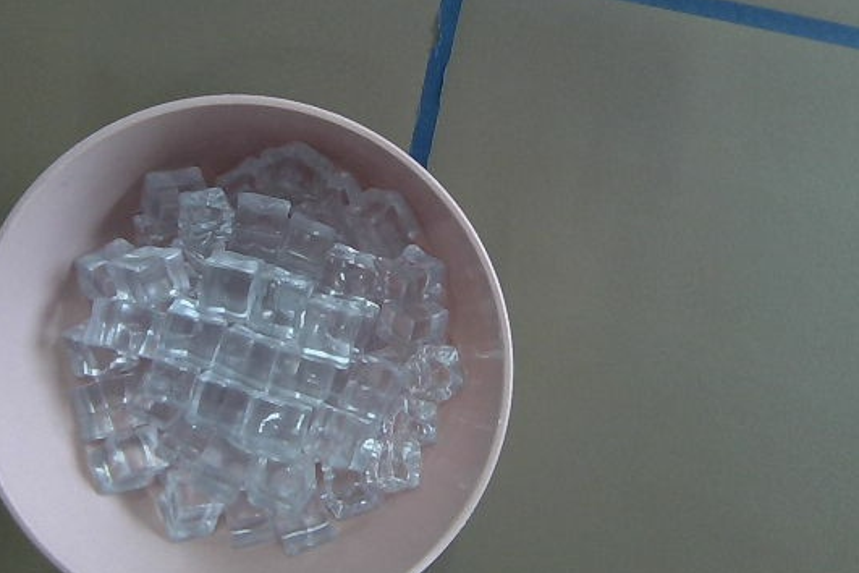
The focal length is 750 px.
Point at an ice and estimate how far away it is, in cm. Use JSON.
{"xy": [123, 463], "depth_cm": 32.4}
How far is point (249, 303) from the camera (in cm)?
30.9
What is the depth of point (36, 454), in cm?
30.0
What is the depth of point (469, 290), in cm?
30.3
